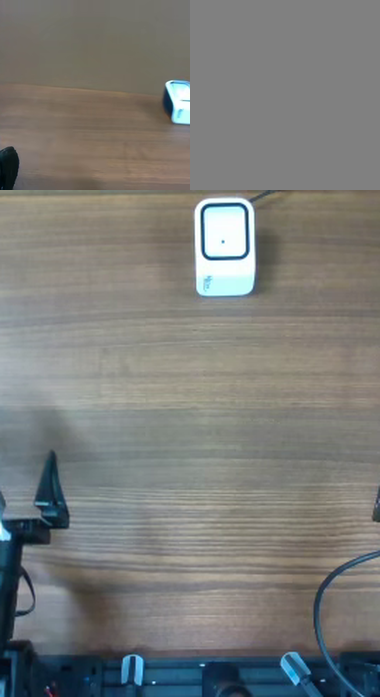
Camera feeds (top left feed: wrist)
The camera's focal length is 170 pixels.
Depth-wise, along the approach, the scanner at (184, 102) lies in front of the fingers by 13.5 in.
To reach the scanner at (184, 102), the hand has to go right.
